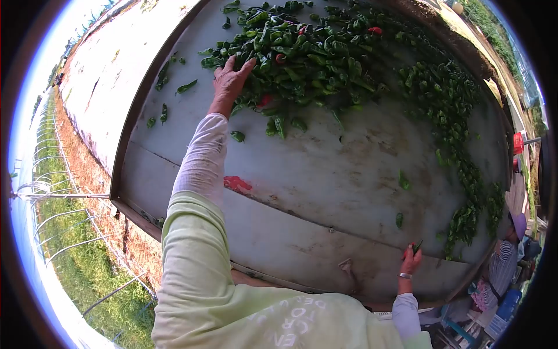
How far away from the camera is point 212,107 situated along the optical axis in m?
0.319

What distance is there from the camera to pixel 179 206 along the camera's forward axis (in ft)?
0.708

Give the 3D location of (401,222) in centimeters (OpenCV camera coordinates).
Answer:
(35.5, 13.7, 42.1)

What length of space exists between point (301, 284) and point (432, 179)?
0.529m

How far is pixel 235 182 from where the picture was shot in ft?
1.468

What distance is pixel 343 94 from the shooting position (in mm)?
402

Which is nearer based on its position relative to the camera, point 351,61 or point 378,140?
point 351,61

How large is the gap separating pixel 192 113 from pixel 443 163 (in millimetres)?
809

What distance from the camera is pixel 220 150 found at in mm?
296

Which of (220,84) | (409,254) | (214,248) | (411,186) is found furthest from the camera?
(411,186)

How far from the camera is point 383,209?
436 mm

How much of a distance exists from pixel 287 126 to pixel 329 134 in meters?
0.108

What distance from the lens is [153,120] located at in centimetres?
43.8

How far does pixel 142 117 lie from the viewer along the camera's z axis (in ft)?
1.501

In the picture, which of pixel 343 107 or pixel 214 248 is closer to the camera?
pixel 214 248

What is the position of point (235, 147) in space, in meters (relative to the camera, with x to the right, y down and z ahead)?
(-0.115, -0.071, 0.439)

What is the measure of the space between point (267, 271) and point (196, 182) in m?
0.330

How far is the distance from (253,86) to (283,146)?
0.166m

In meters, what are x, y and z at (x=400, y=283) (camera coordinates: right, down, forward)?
(0.341, 0.307, 0.352)

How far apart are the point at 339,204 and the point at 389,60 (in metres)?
0.482

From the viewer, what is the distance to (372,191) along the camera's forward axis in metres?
0.434

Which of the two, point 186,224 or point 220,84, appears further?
point 220,84

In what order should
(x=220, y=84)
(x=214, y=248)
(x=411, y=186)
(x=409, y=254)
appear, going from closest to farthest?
(x=214, y=248), (x=220, y=84), (x=409, y=254), (x=411, y=186)
